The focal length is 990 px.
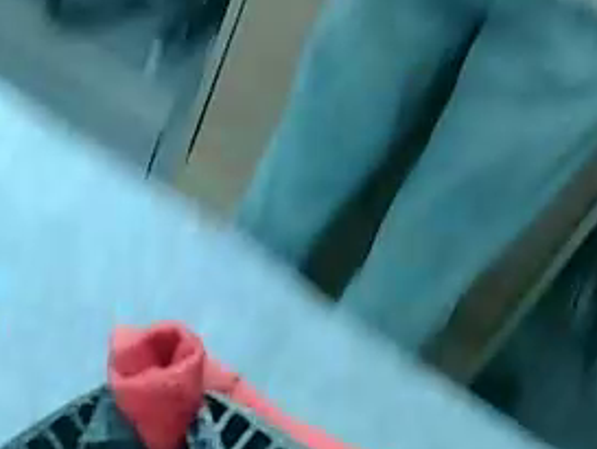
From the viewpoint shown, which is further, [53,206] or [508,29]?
[508,29]

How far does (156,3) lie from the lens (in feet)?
7.642

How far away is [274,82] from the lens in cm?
148.5

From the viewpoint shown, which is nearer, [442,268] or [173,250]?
[173,250]

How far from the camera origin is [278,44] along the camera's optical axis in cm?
144.9

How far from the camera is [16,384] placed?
0.528 metres

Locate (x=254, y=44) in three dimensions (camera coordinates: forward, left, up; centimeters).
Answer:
(146.3, 6.4, 26.1)

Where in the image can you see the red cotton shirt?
(158,375)

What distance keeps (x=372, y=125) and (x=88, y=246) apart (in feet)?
1.767

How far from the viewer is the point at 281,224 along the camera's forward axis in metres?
1.222

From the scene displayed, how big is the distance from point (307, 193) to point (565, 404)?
765 millimetres

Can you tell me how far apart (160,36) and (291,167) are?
1.165 m

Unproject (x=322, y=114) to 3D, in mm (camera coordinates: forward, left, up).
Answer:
(1120, -26, 121)

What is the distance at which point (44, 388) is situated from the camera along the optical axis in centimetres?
53.3

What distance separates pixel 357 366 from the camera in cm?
63.9

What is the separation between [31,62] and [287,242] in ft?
3.279

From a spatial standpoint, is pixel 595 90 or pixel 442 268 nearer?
pixel 595 90

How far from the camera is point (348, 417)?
60.5 centimetres
